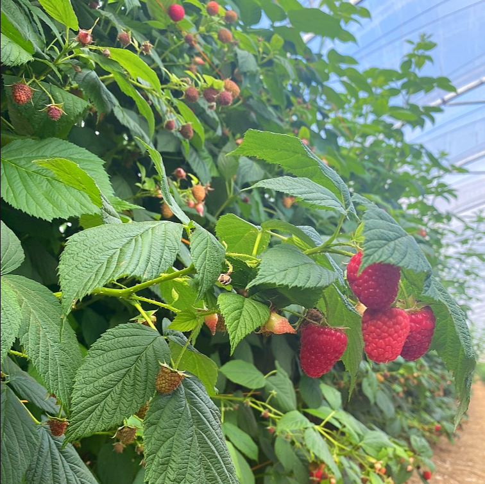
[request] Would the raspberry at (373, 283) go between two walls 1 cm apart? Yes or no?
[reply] no
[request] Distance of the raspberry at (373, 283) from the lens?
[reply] I'd estimate 25.9 cm.
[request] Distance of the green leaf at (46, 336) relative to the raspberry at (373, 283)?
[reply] Somewhere around 15.0 cm.
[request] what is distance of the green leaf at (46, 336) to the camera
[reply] That's 24.3 cm.
